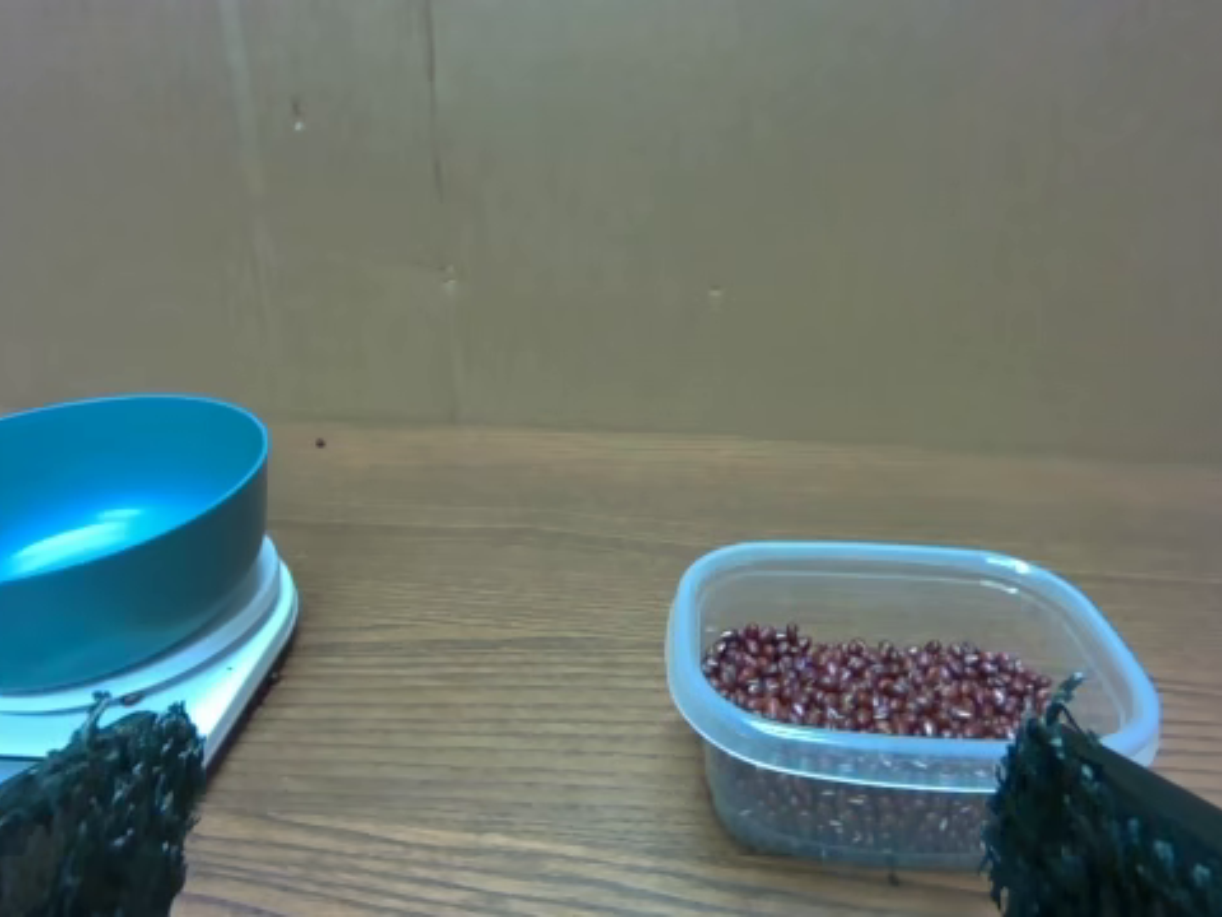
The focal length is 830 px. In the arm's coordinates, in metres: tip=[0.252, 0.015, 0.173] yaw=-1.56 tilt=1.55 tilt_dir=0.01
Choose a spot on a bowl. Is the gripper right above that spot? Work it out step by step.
Bowl: pixel (826, 793)
Where the gripper would land: below the picture
Error right in the picture ≈ 0.069 m
Error up in the picture ≈ 0.117 m
Picture right, in the arm's axes = (cos(yaw), sin(yaw)) = (cos(-1.56), sin(-1.56)) = (0.011, -1.000)
Picture up, in the arm's axes = (-sin(yaw), cos(yaw)) = (1.000, 0.011)
Move = error right * picture right + error up * picture up = 0.069 * (0.011, -1.000) + 0.117 * (1.000, 0.011) = (0.118, -0.068) m
New position = tip + move = (0.252, 0.015) + (0.118, -0.068) = (0.370, -0.053) m
Length of the move = sqrt(0.118^2 + (-0.068)^2) = 0.136 m
Lined up (within 0.02 m)? 0.136 >= 0.02, so no
